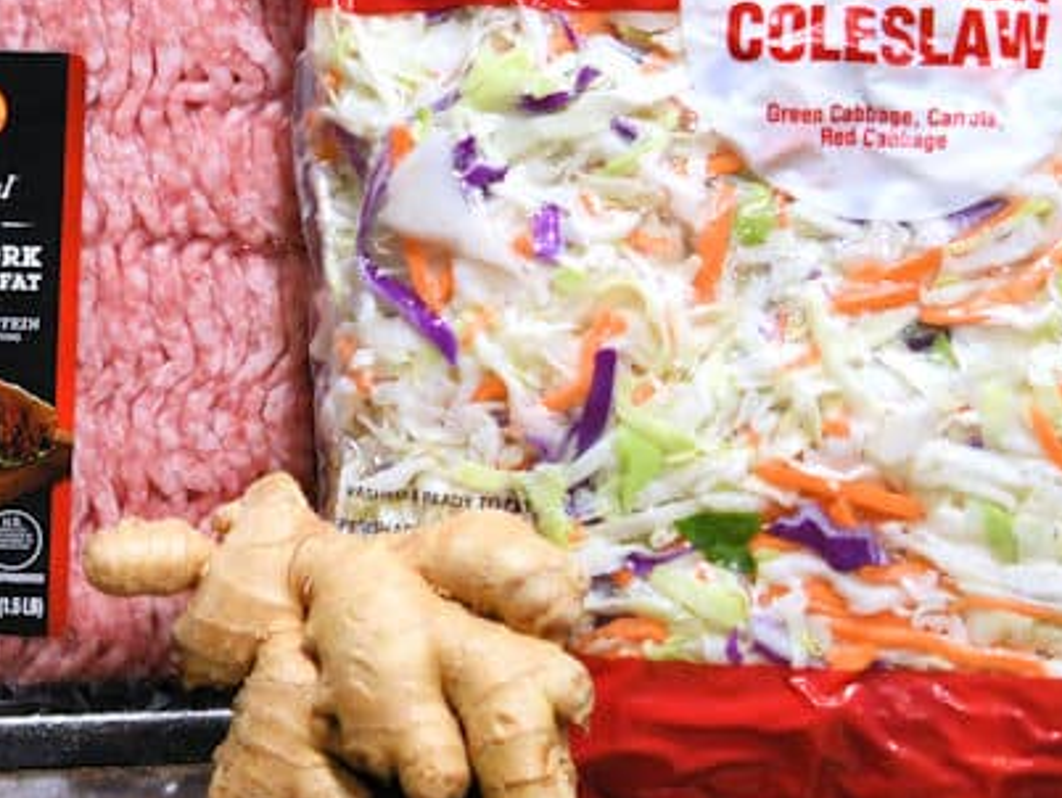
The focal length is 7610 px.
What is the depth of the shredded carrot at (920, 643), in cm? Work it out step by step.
Edges: (824, 659), (1044, 664)
Real size: about 4.1 cm
Size in pixels = sqrt((1044 - 824)^2 + (664 - 659)^2) = 220 px
Distance = focal length * real size / size in pixels = 7610 * 4.1 / 220 = 141.8 cm
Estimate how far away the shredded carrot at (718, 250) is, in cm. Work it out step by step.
Edges: (727, 184), (698, 299)
Real size: about 2.3 cm
Size in pixels = sqrt((727 - 698)^2 + (299 - 184)^2) = 119 px
Distance = focal length * real size / size in pixels = 7610 * 2.3 / 119 = 147.1 cm
